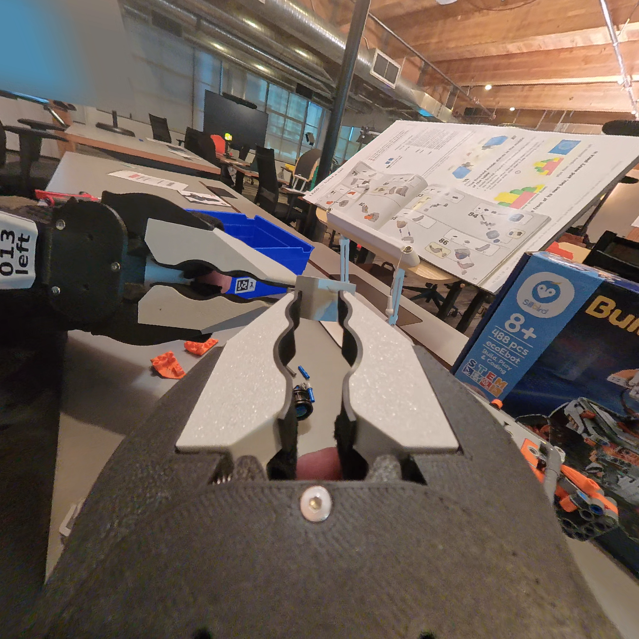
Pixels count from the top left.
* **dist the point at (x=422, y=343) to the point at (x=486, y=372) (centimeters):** 20.4
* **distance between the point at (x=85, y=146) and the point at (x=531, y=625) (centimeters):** 213.9
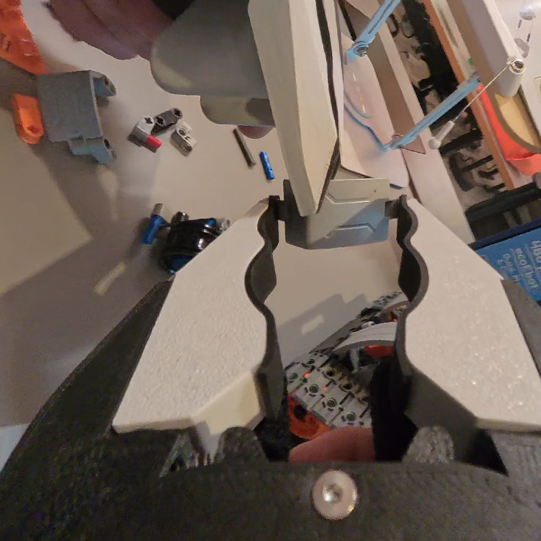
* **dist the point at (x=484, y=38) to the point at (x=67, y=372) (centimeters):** 37.0
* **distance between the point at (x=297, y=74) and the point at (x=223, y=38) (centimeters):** 3.1
